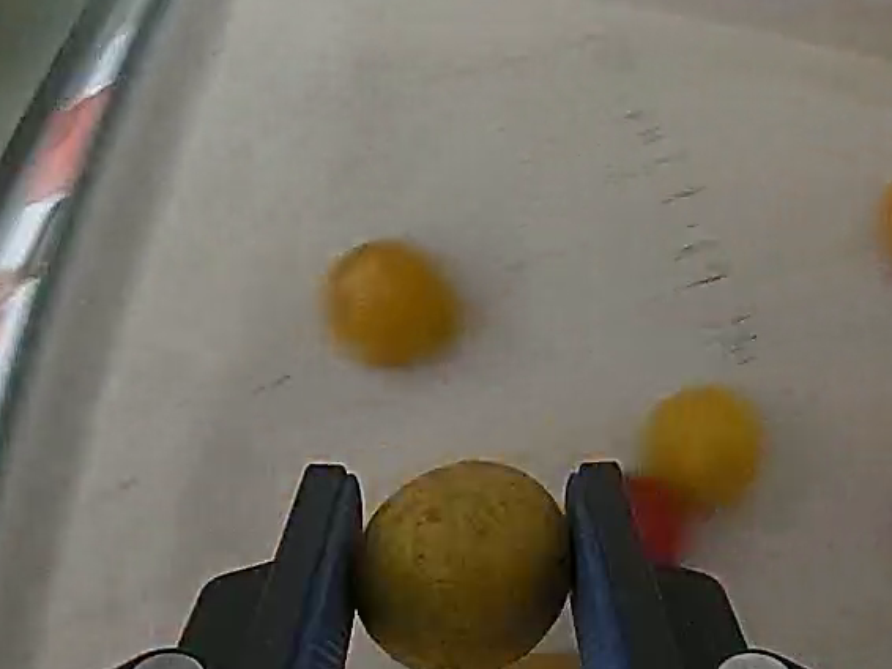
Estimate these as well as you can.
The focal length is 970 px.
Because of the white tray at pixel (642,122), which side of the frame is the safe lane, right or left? left
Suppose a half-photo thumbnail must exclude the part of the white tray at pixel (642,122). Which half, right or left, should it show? left
